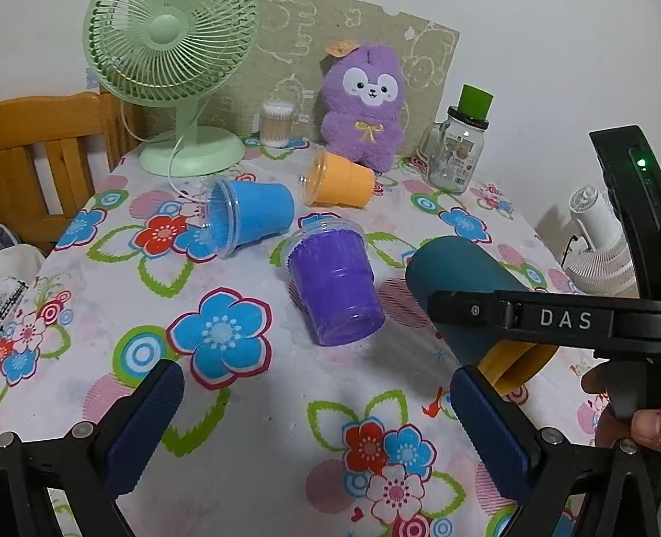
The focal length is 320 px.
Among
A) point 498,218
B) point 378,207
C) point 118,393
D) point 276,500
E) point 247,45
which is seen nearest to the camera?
point 276,500

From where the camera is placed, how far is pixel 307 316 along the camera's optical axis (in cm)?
27.6

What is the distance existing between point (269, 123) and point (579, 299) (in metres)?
0.524

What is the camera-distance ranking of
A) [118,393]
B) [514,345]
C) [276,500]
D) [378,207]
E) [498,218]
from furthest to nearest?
[498,218]
[378,207]
[118,393]
[276,500]
[514,345]

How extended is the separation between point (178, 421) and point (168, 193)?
0.299 meters

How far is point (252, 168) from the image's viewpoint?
463 millimetres

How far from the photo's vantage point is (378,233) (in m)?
0.390

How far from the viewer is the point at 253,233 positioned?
302 mm

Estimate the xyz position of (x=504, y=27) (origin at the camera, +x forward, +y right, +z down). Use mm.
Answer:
(435, 356, -479)

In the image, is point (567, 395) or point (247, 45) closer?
point (567, 395)

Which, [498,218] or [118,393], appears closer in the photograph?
[118,393]

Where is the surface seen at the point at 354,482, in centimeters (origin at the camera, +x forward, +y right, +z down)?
(17.8, 1.8, 14.1)

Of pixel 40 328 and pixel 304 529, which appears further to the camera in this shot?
pixel 40 328

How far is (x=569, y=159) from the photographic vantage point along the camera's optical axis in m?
0.660

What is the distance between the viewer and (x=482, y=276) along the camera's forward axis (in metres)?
0.180

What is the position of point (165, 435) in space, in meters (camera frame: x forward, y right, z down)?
(0.174, -0.109, 0.113)

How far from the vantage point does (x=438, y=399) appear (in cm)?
23.6

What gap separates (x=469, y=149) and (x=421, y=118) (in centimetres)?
15.5

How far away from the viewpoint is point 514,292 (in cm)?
11.6

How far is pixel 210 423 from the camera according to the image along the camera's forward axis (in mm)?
190

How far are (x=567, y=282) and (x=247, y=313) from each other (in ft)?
1.537

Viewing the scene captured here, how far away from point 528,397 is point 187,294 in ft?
1.091

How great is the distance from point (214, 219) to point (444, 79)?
509mm
